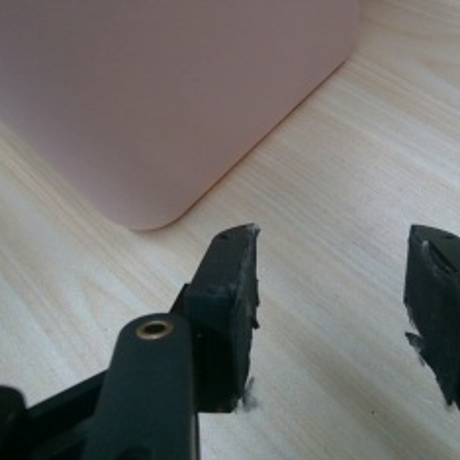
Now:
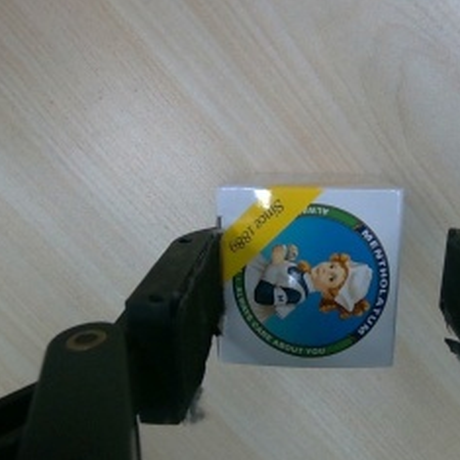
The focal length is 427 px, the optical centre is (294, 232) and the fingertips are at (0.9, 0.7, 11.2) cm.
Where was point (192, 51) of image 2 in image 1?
[444, 154]
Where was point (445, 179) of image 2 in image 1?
out of view
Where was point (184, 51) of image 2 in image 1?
[437, 155]
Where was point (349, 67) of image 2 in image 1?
out of view
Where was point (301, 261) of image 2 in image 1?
out of view
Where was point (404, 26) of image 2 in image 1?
out of view
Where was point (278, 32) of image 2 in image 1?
out of view
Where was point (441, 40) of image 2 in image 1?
out of view
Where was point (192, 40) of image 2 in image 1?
[442, 146]
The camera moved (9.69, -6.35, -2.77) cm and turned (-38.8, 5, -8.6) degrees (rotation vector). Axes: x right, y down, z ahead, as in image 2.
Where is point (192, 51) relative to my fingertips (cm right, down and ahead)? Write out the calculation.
Same point in image 1: (444, 154)
Lens distortion: small
Corrected for the turn = (444, 154) rotated by (38.8, -5, 8.6) degrees = (502, -209)
Shift in x = 502 - 192 = 310 px
Pixels from centre = 502 - 294 = 208 px
Depth = (focal length · move right - pixels from centre · move ahead) / shift = (427 · 9.69 - 208 · (-2.77)) / 310 = (4137.63 - (-576.16)) / 310 = 4713.79 / 310 = 15.2 cm
Right of the camera = (x - centre x) · depth / focal length = (192 - 294) · 15.2 / 427 = -3.6 cm
Down from the camera = (y - centre y) · depth / focal length = (51 - 232) · 15.2 / 427 = -6.4 cm
From the fingertips = (right, down, depth) - fingertips = (-3.6, -6.4, 15.2) - (0.9, 0.7, 11.2) = (-4.5, -7.1, 4.0) cm
Between the fingers? no
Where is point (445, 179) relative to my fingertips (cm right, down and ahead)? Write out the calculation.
Same point in image 1: out of view, so can't triangulate
Depth ≈ 16.0 cm
Right of the camera = (x - centre x) · depth / focal length = (445 - 294) · 16.0 / 427 = 5.7 cm
Down from the camera = (y - centre y) · depth / focal length = (179 - 232) · 16.0 / 427 = -2.0 cm
From the fingertips = (right, down, depth) - fingertips = (5.7, -2.0, 16.0) - (0.9, 0.7, 11.2) = (4.8, -2.7, 4.8) cm
Between the fingers? no
